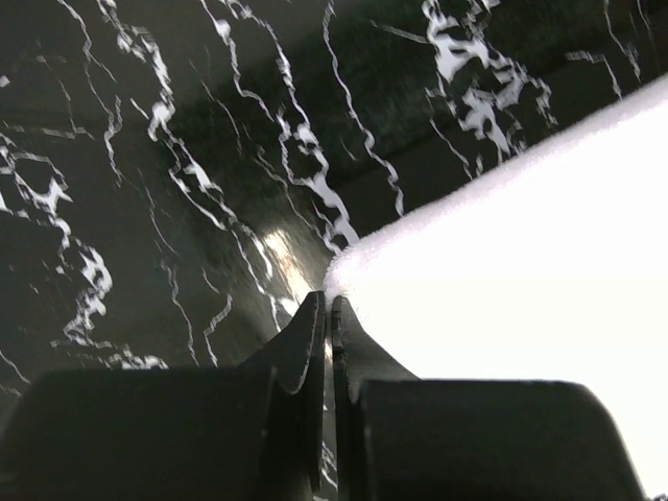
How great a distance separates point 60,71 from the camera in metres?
0.22

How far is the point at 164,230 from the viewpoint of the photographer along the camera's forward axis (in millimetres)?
243

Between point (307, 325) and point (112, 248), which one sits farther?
point (112, 248)

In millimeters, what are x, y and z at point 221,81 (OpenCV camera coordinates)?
(-62, -94, 221)

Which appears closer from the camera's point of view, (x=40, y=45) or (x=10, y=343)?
(x=40, y=45)

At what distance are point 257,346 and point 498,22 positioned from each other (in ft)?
0.77

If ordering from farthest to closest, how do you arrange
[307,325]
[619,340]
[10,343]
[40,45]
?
[10,343] > [619,340] > [40,45] > [307,325]

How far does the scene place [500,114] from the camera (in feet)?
0.74

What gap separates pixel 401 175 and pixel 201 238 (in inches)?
4.88

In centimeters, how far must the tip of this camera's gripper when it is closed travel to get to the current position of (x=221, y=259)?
12.1

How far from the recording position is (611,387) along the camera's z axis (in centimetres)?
24.9

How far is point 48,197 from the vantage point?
0.779 ft

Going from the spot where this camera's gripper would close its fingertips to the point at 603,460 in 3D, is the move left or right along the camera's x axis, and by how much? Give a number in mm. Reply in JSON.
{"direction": "right", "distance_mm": 22}

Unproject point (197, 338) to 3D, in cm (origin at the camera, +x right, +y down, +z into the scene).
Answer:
(-8.9, 5.5, 26.3)

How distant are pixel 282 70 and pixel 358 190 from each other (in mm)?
77

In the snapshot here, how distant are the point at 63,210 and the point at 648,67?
0.34 metres

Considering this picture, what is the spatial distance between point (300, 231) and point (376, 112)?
0.08 meters

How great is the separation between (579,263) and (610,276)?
21mm

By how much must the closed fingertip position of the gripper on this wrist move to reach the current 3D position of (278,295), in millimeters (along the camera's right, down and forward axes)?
(-34, 7, 106)

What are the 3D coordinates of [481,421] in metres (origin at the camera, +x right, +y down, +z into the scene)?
(0.012, 0.013, 0.032)

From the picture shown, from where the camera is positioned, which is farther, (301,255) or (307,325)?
(301,255)

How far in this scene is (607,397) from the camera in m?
0.25

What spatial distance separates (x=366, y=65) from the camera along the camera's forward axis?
0.22 metres

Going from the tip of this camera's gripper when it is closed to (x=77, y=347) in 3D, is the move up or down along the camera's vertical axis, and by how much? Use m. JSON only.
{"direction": "down", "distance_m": 0.042}

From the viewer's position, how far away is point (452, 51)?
21.7 centimetres

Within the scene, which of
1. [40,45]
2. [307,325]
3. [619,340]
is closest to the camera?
[307,325]

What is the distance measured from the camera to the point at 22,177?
23.4 cm
